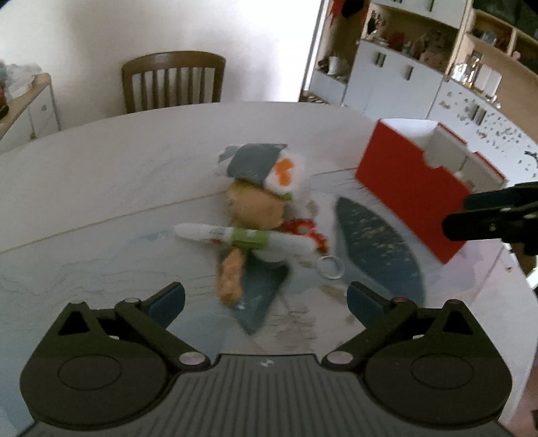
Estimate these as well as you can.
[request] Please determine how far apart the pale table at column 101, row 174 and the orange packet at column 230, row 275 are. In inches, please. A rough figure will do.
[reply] about 10 in
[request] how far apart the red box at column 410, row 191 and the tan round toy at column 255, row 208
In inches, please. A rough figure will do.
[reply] about 9 in
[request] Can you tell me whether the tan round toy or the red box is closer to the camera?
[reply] the tan round toy
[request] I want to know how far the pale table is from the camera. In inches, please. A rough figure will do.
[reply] about 12 in
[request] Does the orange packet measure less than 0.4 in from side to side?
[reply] nope
